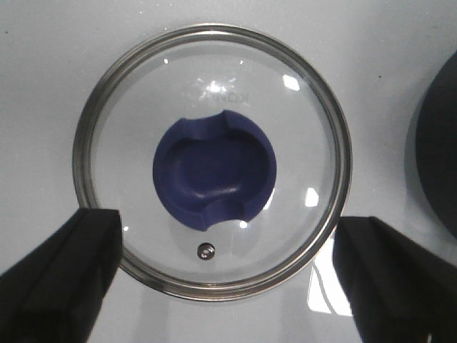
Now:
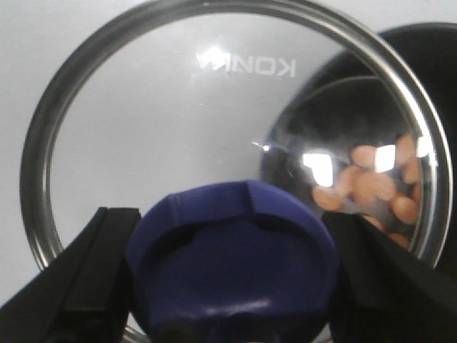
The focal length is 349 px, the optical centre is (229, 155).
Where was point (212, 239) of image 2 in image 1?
moved
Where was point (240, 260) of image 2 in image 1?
moved
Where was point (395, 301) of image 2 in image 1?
on the gripper
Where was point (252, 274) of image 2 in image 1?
moved
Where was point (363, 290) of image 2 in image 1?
on the gripper
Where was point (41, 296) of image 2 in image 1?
on the gripper
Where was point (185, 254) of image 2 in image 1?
moved
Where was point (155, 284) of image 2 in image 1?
moved
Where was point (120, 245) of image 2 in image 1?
on the gripper
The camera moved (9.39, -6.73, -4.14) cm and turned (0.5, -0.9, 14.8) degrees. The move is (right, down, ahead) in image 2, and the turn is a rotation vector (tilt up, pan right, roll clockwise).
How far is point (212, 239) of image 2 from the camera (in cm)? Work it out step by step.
Same point in image 1: it moved, so can't triangulate
Depth by eye: about 8.6 cm
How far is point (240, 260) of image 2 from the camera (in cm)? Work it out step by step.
Same point in image 1: it moved, so can't triangulate
Depth by eye: about 8.7 cm
